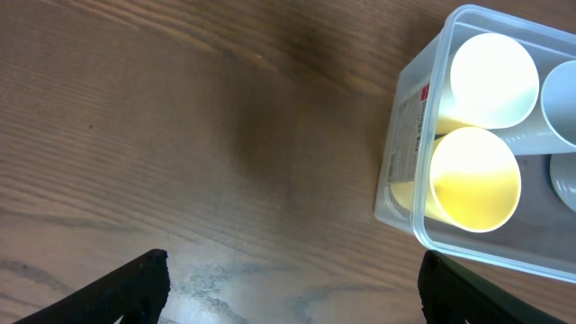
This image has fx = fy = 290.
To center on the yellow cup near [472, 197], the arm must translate right.
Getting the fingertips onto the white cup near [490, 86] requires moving 158 mm to the right, 25 mm up and 160 mm forward.
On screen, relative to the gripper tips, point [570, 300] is lower.
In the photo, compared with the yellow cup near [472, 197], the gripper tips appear lower.
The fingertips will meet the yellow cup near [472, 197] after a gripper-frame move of 153 mm to the right, 61 mm down and 135 mm forward.
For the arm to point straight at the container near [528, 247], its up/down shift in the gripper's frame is 147 mm down.
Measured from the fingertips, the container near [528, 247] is 340 mm away.
